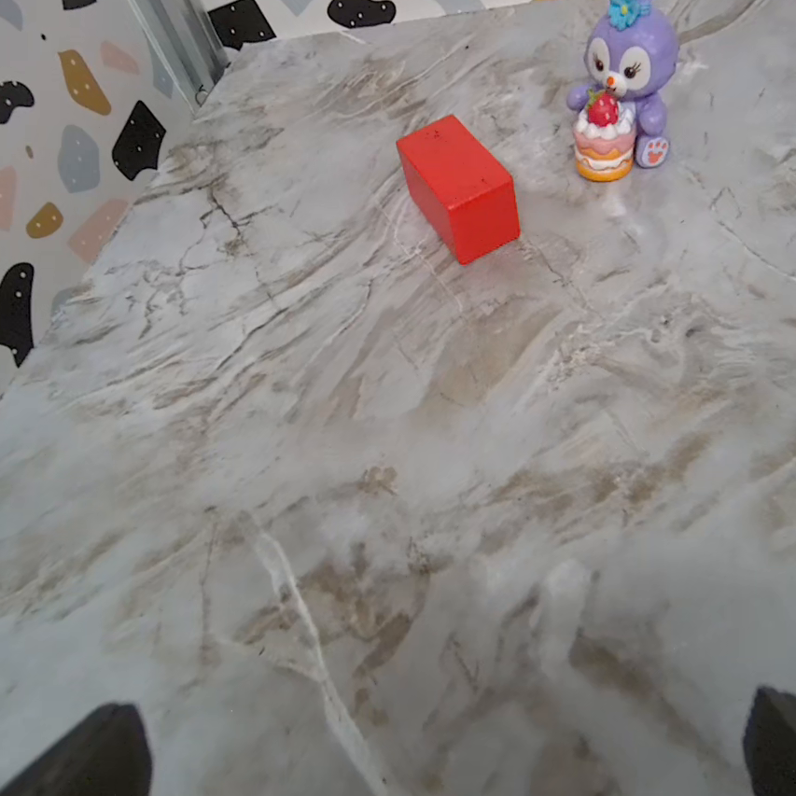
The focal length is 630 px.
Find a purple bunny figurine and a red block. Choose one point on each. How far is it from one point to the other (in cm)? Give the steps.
Purple bunny figurine: at (629, 62), depth: about 24.4 cm
Red block: at (461, 186), depth: about 24.6 cm
Offset across the image: about 7.9 cm
Depth offset = 24.6 - 24.4 = 0.2 cm
Distance = sqrt(offset across the image^2 + depth offset^2) = sqrt(7.9^2 + 0.2^2) = 7.9 cm
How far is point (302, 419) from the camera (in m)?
0.230
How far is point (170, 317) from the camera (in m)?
0.282
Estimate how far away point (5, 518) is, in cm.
23.3
